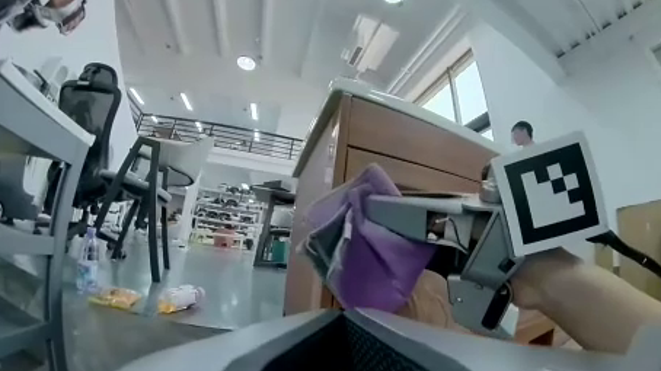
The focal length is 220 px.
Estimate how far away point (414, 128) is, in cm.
29.4
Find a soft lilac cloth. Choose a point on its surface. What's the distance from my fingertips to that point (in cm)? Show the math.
Where the fingertips would meet: at (356, 302), depth ~ 11.0 cm
Soft lilac cloth: at (376, 272), depth ~ 21.0 cm
Forward = object depth - fingertip depth = 21.0 - 11.0 = 10.0 cm
Right of the fingertips ~ 2.6 cm
Down from the fingertips ~ 1.7 cm
Total distance = sqrt(forward**2 + right**2 + down**2) = sqrt(10.0**2 + 2.6**2 + 1.7**2) = 10.5 cm
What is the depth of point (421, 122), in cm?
30.2
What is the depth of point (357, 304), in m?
0.201
